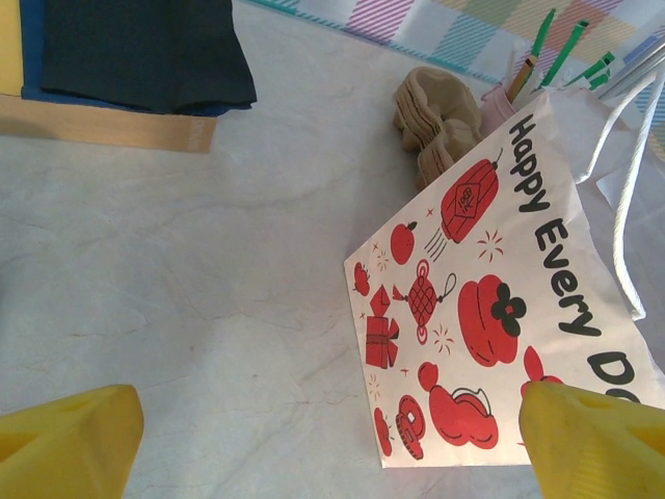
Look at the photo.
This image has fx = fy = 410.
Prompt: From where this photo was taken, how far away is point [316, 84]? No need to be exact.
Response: ~573 millimeters.

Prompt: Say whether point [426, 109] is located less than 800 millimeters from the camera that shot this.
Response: Yes.

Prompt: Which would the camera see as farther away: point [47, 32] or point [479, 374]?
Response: Point [47, 32].

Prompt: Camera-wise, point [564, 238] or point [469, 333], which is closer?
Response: Point [564, 238].

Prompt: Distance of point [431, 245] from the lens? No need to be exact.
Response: ~316 millimeters.

